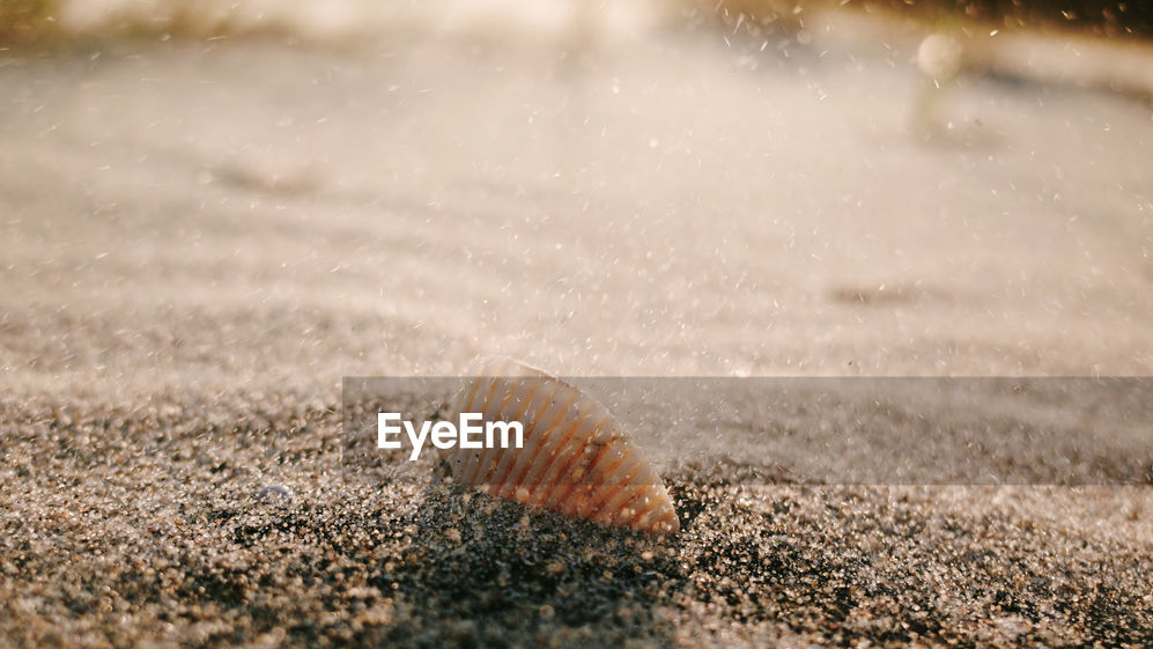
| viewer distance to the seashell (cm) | 17 |
